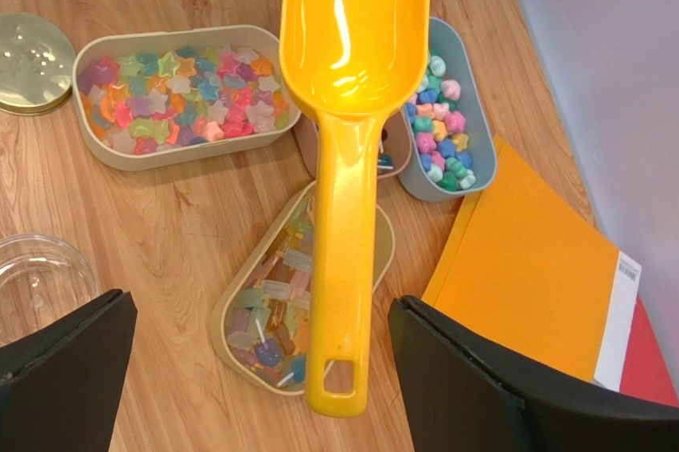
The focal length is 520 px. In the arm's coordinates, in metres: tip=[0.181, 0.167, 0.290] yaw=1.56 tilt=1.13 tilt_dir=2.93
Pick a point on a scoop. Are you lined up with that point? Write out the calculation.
Scoop: pixel (356, 1)
Going straight down, the gripper lands at: (127, 337)
Gap right in the image ~ 0.048 m
Gap up in the image ~ 0.126 m
Image right, in the arm's axes = (cos(yaw), sin(yaw)) = (cos(1.56), sin(1.56)) = (0.011, 1.000)
Image up, in the arm's axes = (-sin(yaw), cos(yaw)) = (-1.000, 0.011)
Move = gap right * image right + gap up * image up = 0.048 * (0.011, 1.000) + 0.126 * (-1.000, 0.011) = (-0.125, 0.049) m
Goal = tip + move = (0.181, 0.167) + (-0.125, 0.049) = (0.056, 0.216) m
Length of the move = sqrt((-0.125)**2 + 0.049**2) = 0.134 m
Lined up (within 0.02 m)? 0.134 >= 0.02, so no
